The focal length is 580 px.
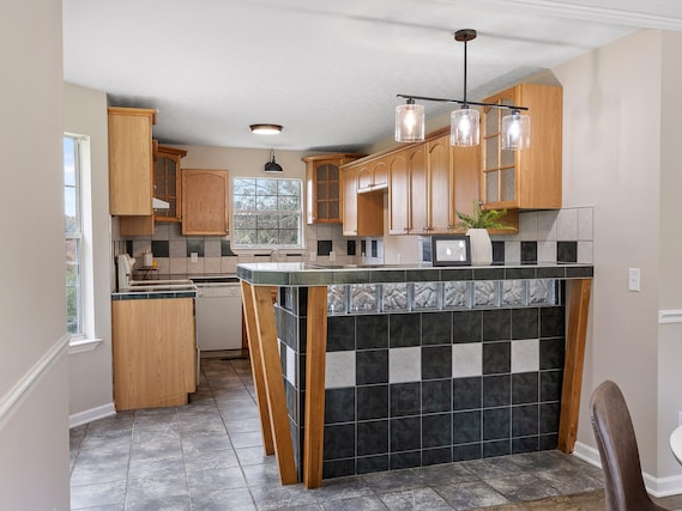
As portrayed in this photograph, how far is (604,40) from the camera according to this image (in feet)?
10.5

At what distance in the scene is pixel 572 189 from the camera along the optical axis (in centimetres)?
356

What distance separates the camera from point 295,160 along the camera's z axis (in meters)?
7.23

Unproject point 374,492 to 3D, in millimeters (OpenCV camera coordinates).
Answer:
(172, 1211, 2978)

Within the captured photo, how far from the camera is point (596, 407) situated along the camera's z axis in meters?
1.65

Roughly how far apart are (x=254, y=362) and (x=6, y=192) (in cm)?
221

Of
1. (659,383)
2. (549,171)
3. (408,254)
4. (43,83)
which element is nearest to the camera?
(43,83)

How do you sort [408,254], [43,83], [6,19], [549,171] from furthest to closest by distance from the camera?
[408,254] > [549,171] > [43,83] > [6,19]

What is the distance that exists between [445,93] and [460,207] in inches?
35.0

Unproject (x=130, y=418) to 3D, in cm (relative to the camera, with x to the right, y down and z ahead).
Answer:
(-154, 119, 429)

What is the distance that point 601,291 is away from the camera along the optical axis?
335cm

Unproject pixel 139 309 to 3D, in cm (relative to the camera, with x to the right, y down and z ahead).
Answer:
(-154, 41, 449)

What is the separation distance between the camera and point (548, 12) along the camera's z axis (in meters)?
2.75

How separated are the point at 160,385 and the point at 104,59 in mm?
2417

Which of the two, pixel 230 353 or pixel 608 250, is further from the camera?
pixel 230 353

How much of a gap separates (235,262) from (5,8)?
5741 millimetres

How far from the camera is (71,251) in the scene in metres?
4.21

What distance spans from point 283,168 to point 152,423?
382cm

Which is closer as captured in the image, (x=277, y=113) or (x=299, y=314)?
(x=299, y=314)

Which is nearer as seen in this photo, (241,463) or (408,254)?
(241,463)

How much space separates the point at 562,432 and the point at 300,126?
3.63 meters

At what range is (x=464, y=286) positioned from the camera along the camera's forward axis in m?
3.34

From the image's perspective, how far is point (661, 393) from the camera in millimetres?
2993
